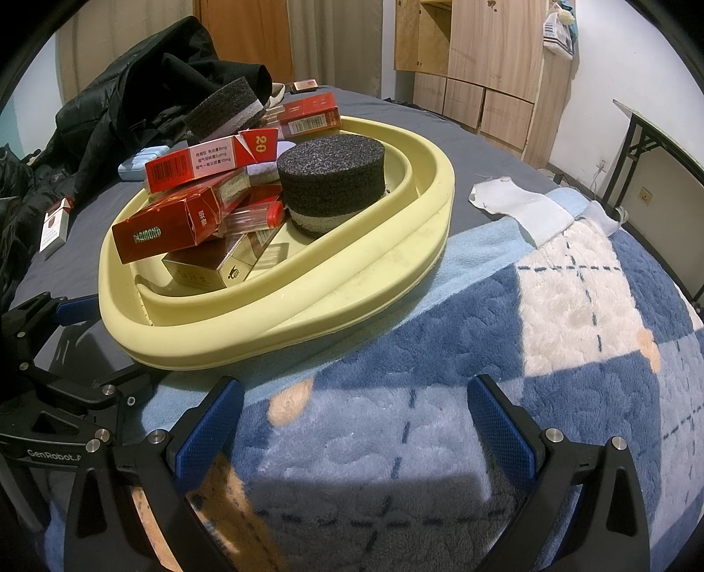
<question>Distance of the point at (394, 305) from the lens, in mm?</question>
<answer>130</answer>
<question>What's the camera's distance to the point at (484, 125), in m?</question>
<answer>1.28</answer>
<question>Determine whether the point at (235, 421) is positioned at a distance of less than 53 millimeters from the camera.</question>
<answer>Nope.</answer>
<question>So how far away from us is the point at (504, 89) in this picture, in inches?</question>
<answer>40</answer>
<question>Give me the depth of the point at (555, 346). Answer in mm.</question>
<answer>107</answer>
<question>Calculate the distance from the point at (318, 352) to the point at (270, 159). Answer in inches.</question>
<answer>5</answer>
